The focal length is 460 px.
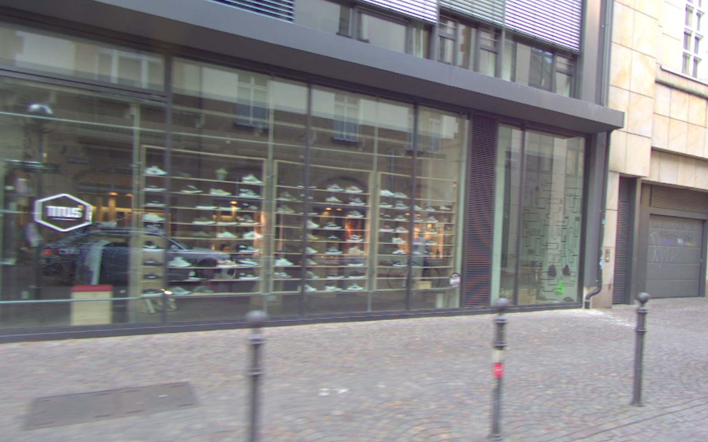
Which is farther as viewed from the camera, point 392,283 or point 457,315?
point 392,283

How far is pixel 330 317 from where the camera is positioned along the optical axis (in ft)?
24.6

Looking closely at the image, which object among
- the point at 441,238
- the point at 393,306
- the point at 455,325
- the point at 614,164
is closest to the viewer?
the point at 455,325

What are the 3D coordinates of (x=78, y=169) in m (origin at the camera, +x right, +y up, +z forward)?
(-10.79, 1.90, 18.15)

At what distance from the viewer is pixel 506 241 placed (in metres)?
12.5

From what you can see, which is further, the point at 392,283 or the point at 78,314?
the point at 392,283

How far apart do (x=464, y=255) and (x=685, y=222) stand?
950 centimetres

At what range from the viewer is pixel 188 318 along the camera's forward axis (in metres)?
6.33

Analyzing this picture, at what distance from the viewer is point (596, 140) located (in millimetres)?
10619

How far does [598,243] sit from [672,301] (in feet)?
11.0

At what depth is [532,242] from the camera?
11.9 meters

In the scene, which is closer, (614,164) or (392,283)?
(392,283)

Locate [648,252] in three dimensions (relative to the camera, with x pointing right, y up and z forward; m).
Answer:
(8.43, -0.88, 13.31)

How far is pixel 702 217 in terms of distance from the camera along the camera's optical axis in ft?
47.1

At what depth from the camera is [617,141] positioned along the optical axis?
11163 millimetres

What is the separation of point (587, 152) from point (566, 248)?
2.14 metres

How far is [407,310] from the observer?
821 centimetres

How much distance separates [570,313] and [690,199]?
26.1 feet

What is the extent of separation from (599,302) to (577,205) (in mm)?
2274

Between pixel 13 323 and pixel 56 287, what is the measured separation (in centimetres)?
60

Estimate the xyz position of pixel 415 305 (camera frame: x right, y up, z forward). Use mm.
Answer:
(1115, -1487, 8406)

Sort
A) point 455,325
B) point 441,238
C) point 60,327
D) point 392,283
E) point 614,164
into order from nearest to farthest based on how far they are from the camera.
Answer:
point 60,327, point 455,325, point 441,238, point 392,283, point 614,164

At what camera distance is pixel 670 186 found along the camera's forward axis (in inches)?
534
